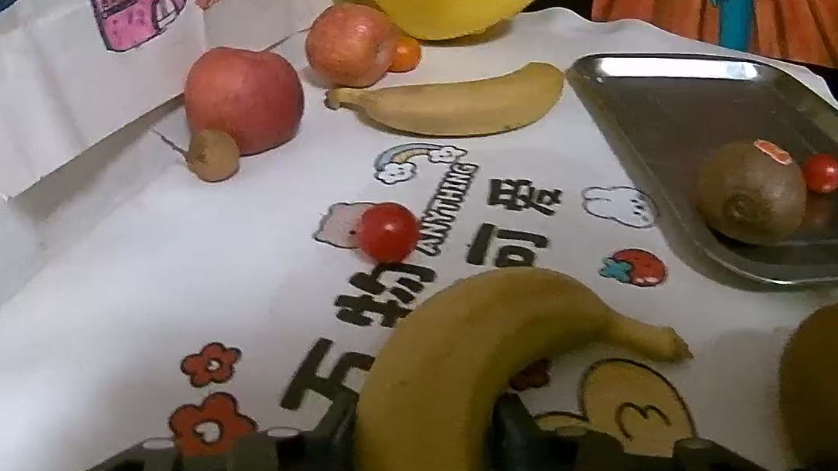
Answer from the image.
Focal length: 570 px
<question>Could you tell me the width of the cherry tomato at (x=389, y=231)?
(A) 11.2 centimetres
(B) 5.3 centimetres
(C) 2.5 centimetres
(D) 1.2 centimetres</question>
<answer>C</answer>
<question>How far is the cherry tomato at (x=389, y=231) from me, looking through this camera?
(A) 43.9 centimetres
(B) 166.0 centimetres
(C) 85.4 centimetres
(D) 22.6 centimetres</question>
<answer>D</answer>
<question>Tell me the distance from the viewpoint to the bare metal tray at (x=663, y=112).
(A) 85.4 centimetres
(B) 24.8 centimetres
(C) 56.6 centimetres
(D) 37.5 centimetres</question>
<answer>D</answer>
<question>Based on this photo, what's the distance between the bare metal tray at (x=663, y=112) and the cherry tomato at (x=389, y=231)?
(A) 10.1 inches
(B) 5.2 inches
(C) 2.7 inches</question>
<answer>A</answer>
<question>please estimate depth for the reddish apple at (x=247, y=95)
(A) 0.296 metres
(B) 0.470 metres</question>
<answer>A</answer>
